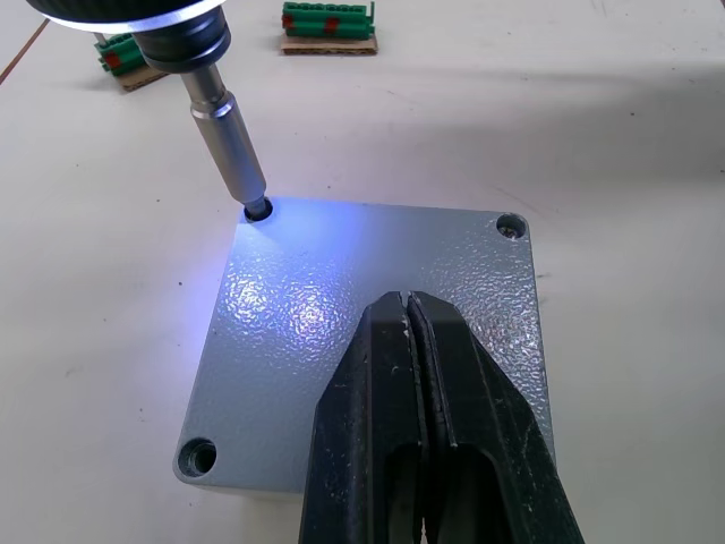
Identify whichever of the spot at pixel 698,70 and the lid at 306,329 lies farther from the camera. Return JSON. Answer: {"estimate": "spot at pixel 698,70"}
